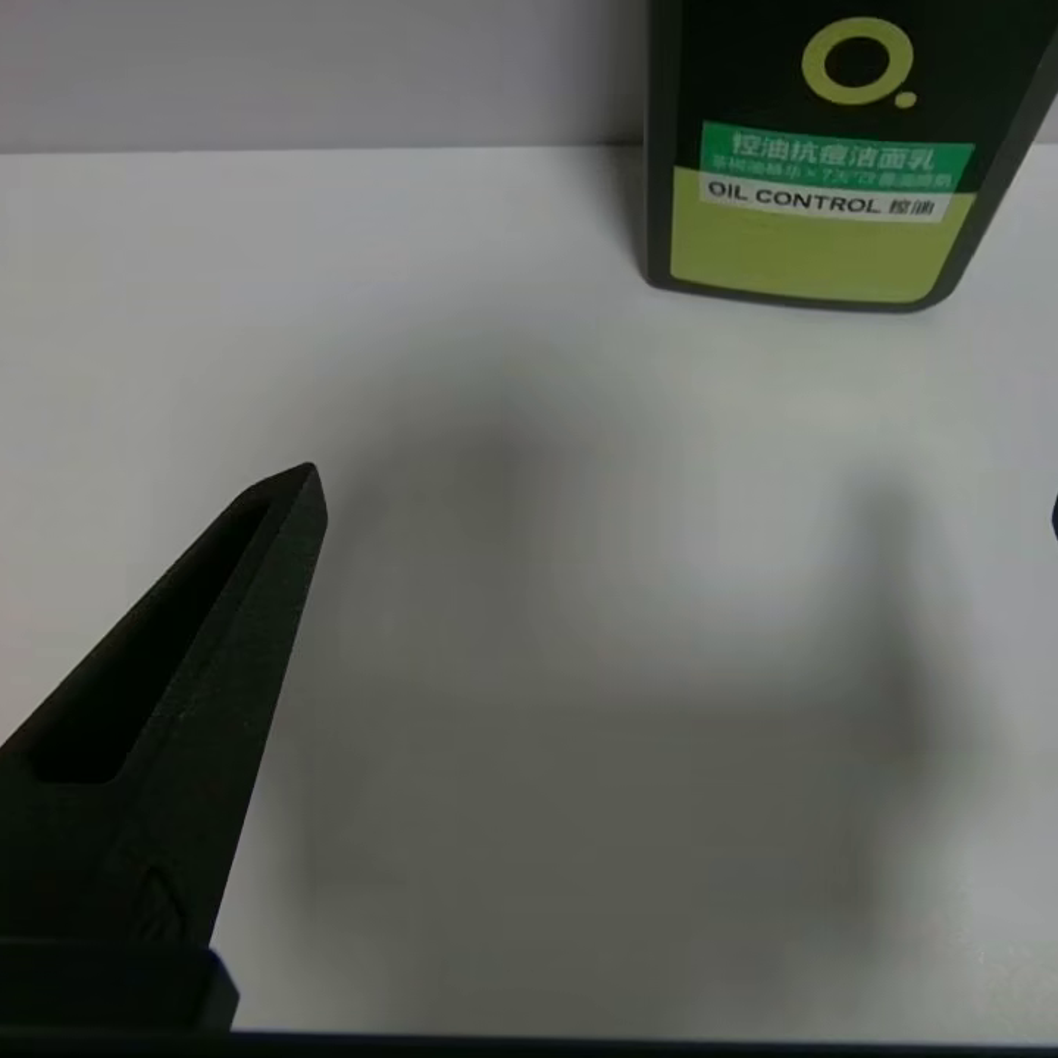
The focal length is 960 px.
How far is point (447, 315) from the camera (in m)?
0.21
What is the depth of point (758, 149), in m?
0.16
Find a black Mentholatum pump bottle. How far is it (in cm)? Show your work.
Pixel: (848, 112)
Opposite edges: (647, 155), (1023, 155)
Span in pixels = 1023 - 647 = 376 px
Real span: about 6.2 cm
Depth = focal length * real span / span in pixels = 960 * 6.2 / 376 = 15.8 cm
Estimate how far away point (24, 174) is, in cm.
22.7
